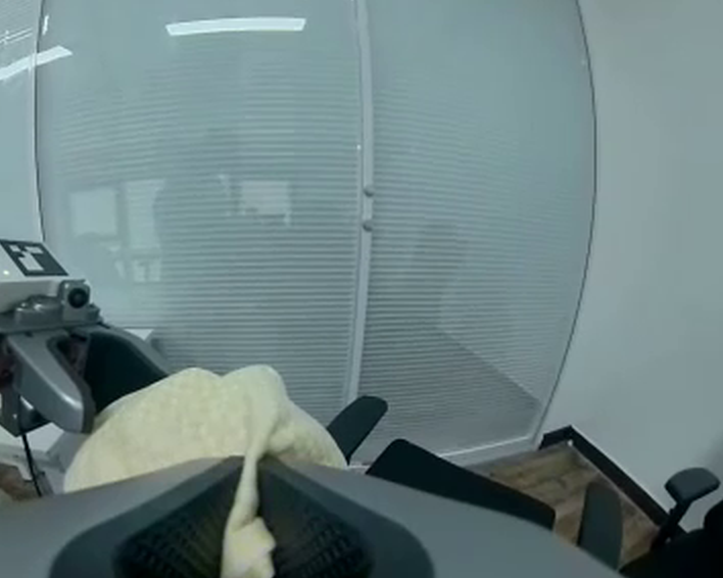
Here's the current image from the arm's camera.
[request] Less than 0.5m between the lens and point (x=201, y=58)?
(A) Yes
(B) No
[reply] (B) No
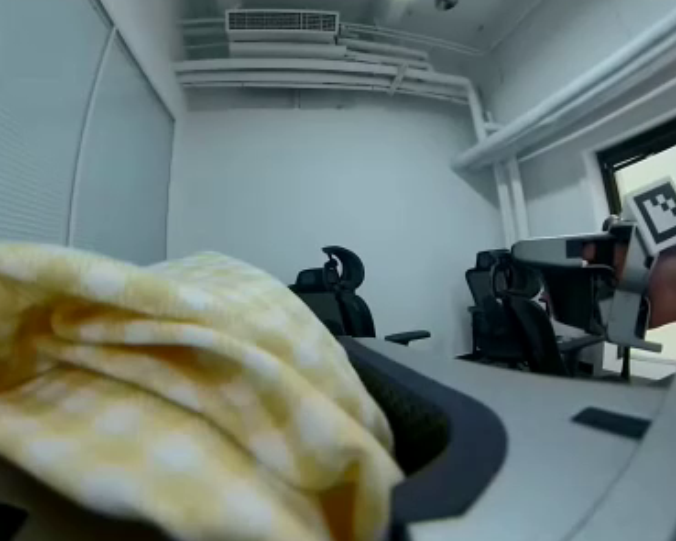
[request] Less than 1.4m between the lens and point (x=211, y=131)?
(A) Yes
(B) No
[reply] (B) No
